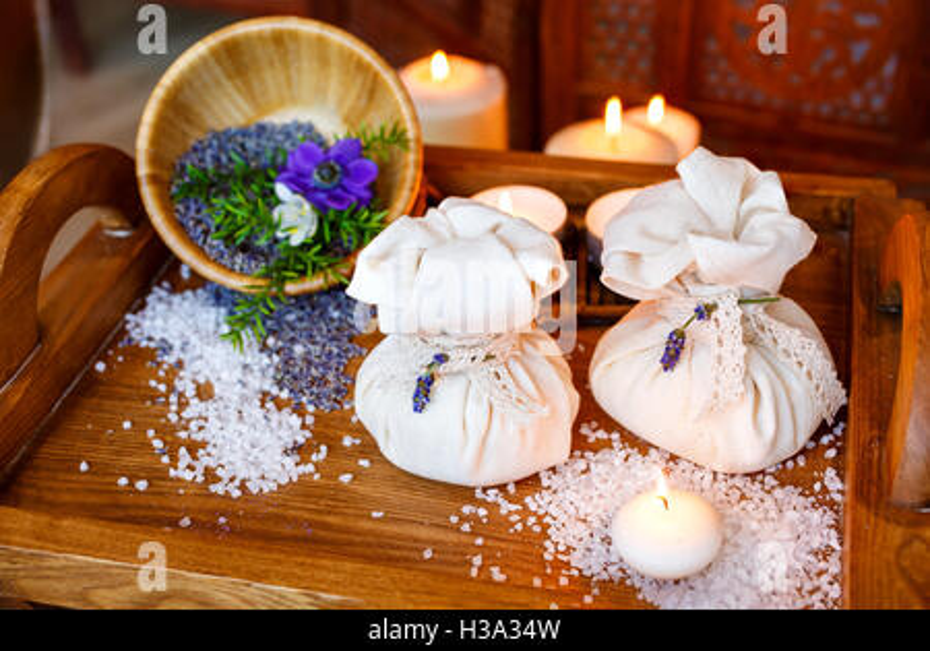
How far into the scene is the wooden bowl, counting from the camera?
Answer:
70.4 cm
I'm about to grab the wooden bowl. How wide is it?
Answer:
12.0 cm
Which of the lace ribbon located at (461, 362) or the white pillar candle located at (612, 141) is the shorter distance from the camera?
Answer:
the lace ribbon
